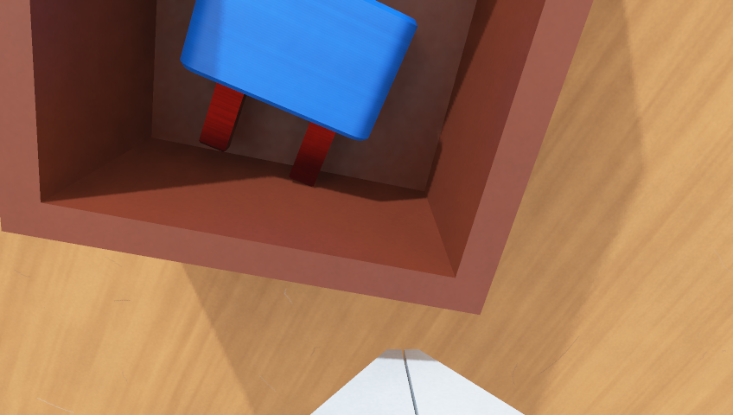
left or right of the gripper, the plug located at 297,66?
left

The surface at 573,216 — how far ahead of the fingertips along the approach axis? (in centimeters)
about 3.0 cm

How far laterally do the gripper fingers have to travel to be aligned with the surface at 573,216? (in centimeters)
right: 5.1 cm

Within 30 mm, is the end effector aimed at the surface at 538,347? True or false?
false

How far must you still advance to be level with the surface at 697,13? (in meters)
about 0.028 m

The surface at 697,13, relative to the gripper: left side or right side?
right

